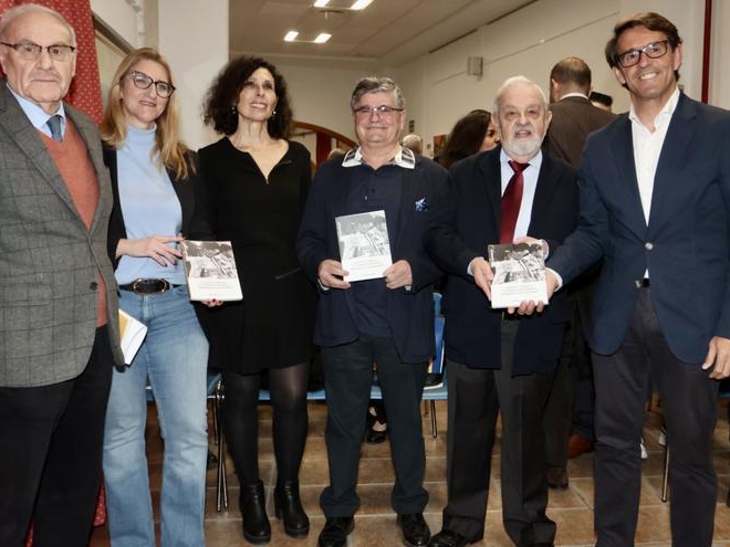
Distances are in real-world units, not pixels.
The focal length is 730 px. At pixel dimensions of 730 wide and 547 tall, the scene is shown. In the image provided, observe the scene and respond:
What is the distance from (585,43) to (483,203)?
622 cm

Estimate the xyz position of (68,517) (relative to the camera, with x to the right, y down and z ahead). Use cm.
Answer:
(-91, 75, 226)

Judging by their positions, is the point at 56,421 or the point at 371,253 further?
the point at 371,253

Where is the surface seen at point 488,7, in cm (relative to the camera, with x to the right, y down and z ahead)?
(166, -359, 976)

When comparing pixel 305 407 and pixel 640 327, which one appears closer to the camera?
pixel 640 327

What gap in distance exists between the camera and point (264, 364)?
2.82 metres

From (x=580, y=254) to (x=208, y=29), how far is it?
489 cm

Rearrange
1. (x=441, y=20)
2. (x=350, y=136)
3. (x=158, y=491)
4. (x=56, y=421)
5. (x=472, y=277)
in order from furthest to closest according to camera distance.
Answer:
(x=350, y=136) → (x=441, y=20) → (x=158, y=491) → (x=472, y=277) → (x=56, y=421)

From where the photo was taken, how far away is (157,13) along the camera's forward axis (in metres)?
6.24

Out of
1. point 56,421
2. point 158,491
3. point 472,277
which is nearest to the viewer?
point 56,421

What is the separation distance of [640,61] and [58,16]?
1757 mm

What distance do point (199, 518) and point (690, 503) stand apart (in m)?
1.69

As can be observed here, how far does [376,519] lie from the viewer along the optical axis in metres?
3.27

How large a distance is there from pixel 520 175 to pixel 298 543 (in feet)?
5.66

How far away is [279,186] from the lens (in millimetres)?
2810

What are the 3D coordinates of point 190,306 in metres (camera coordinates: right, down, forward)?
(-0.59, 0.11, 2.51)

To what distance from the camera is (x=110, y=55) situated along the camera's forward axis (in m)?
4.82

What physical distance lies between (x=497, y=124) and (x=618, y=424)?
117 cm

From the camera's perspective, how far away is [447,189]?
276 cm

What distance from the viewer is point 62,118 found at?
6.84ft

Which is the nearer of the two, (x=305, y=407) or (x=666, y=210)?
(x=666, y=210)

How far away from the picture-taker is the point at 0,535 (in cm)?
193

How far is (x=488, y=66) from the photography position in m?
10.7
